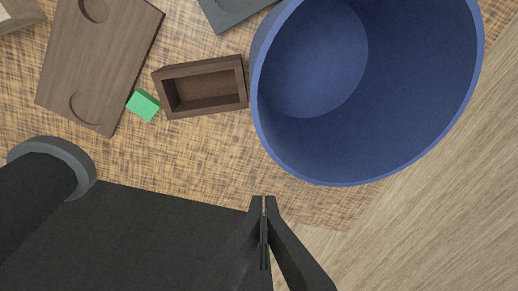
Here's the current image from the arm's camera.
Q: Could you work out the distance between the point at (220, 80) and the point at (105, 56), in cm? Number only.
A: 11
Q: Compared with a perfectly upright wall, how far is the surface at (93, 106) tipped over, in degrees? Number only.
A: 90
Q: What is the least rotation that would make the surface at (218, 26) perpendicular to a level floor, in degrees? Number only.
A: 90
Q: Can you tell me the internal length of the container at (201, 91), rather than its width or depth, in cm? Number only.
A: 7
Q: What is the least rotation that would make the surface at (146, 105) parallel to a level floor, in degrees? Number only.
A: 0
